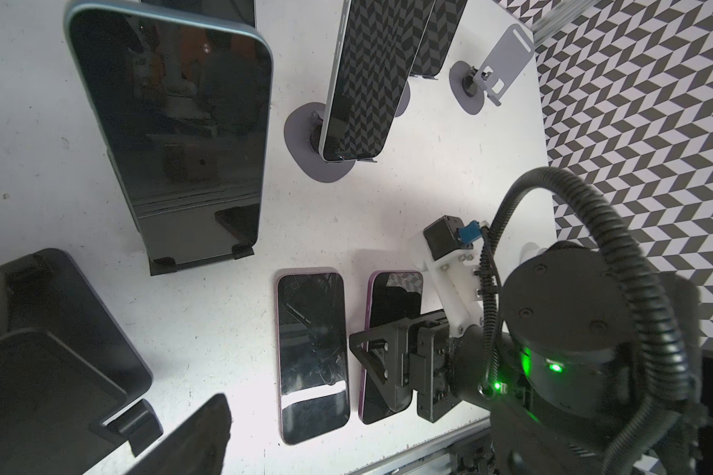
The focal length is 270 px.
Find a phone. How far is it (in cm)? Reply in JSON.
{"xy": [312, 317], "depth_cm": 27.6}
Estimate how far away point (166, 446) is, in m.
0.068
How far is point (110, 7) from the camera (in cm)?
9.3
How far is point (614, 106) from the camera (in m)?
0.542
